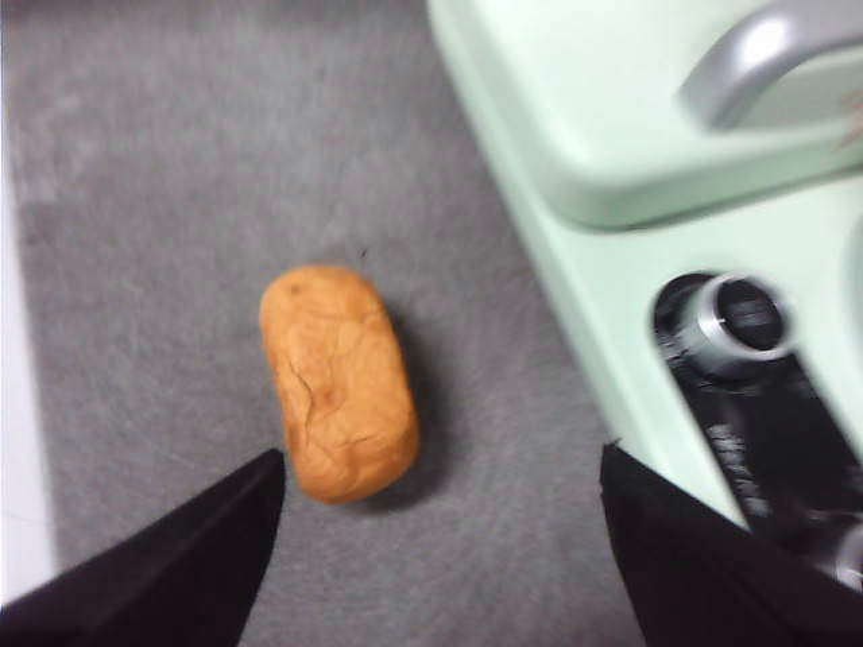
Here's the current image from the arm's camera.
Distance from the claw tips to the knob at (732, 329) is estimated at 12 cm.
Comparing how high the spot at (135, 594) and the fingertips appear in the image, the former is lower.
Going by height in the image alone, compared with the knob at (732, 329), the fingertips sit lower.
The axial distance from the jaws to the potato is 9 cm.
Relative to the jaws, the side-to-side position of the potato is 4 cm left.
